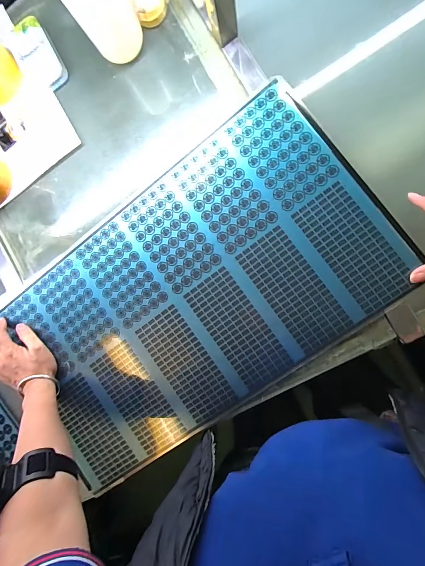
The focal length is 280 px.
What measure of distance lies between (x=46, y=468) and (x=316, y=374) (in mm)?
363

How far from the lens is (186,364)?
0.44m

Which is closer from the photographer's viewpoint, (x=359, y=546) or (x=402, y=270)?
(x=359, y=546)

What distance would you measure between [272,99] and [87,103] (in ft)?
0.95

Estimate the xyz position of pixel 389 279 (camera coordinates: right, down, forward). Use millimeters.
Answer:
(238, -5, 384)

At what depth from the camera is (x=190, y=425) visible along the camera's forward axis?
1.467ft

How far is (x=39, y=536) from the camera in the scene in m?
0.27

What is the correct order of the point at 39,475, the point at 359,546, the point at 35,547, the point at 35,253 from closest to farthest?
the point at 359,546 → the point at 35,547 → the point at 39,475 → the point at 35,253

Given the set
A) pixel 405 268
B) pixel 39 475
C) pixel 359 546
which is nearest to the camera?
pixel 359 546

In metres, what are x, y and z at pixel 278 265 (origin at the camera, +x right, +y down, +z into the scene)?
(0.094, -0.025, 0.409)

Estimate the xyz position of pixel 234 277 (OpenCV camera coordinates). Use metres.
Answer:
(0.033, -0.009, 0.420)

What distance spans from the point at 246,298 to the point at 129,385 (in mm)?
236

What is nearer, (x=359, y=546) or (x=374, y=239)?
(x=359, y=546)

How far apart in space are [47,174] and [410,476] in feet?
1.90

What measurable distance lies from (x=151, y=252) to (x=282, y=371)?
26.6cm

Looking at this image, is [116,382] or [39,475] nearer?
[39,475]

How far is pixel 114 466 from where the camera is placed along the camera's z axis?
472mm

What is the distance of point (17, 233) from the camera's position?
0.49 meters

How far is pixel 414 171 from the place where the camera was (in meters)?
0.49

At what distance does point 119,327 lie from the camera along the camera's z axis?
0.46m

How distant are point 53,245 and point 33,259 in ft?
0.16

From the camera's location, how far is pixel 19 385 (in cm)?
45.1

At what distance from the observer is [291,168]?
0.40 metres
